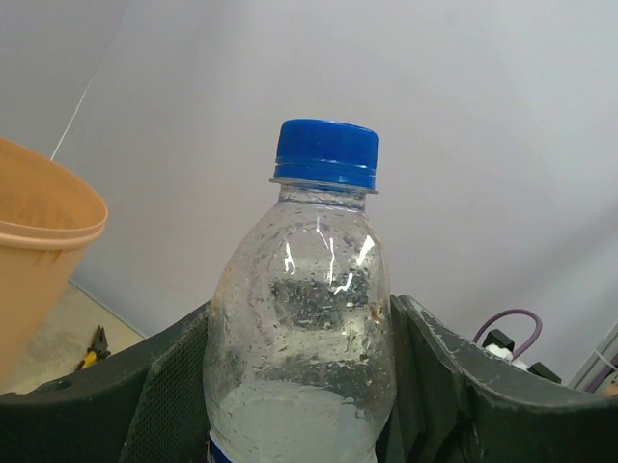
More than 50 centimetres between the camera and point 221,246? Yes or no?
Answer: yes
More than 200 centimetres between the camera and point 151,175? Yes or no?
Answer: no
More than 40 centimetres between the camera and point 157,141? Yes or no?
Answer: yes
